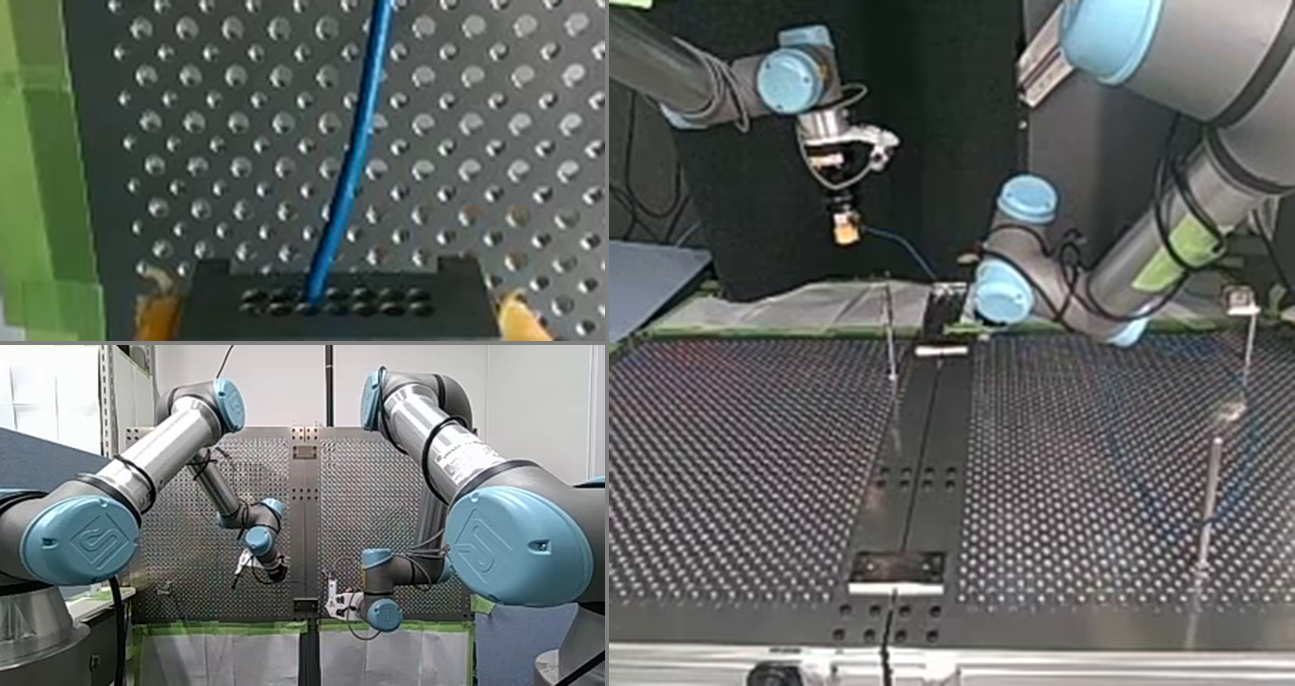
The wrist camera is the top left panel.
Give me the range from the camera to the spot at (150, 82).
A. 0.408 m
B. 0.286 m

A

Could you tell me how far apart the spot at (364, 233) and the spot at (414, 144) really are?
A. 0.047 m
B. 0.032 m

A

The spot at (364, 233) is how far from the camera?
A. 0.264 m
B. 0.409 m
C. 0.633 m

B

